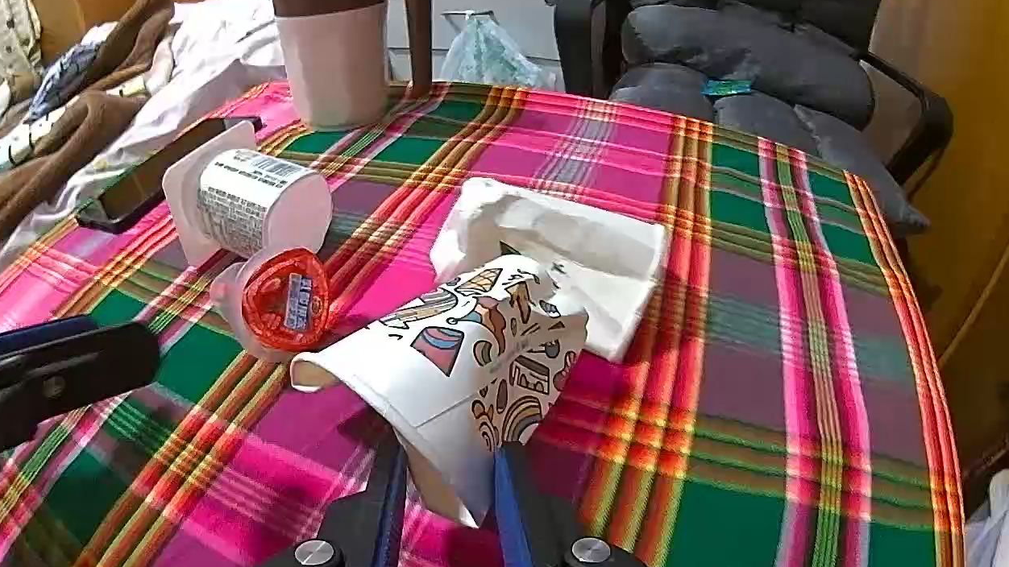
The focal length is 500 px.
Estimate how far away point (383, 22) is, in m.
0.327
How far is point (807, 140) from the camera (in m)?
0.433
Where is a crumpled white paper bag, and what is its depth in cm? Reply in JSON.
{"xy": [568, 252], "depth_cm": 19.3}
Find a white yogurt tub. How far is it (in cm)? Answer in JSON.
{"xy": [245, 203], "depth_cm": 21.2}
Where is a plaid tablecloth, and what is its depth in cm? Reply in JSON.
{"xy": [736, 366], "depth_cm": 17.3}
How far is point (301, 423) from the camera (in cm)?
17.5
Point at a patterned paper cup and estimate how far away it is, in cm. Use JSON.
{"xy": [469, 366], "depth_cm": 12.1}
